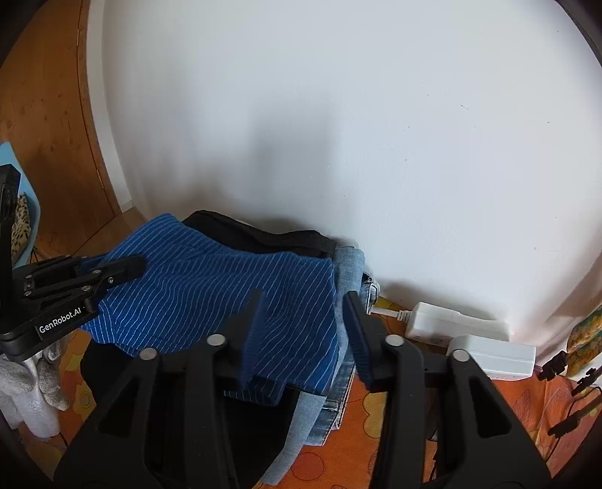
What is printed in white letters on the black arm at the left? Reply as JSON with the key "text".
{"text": "GenRobot.ai"}

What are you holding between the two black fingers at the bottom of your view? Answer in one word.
Nothing

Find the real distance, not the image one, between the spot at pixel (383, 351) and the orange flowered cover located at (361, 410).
about 13.7 cm

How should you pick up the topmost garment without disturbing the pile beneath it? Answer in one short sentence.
Pinch only the top layer of fabric and lift it slowly straight up.

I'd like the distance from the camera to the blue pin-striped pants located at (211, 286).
about 15.2 cm

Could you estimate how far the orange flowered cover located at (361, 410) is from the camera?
about 15.4 cm

